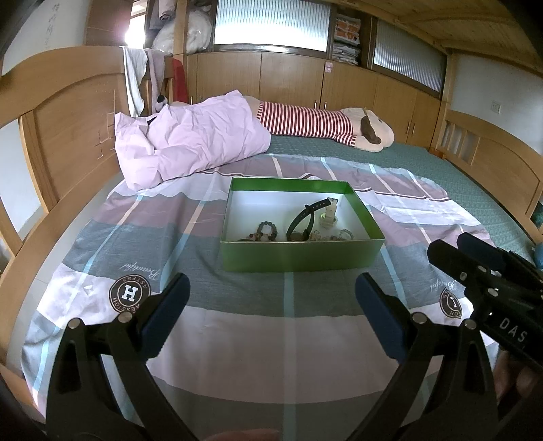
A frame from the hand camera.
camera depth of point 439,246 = 11.0 cm
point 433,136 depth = 126.6 cm
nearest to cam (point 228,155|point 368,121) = point 228,155
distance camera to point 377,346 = 23.4 cm
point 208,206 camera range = 48.2 cm
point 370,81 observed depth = 105.7 cm
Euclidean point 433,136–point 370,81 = 77.2 cm
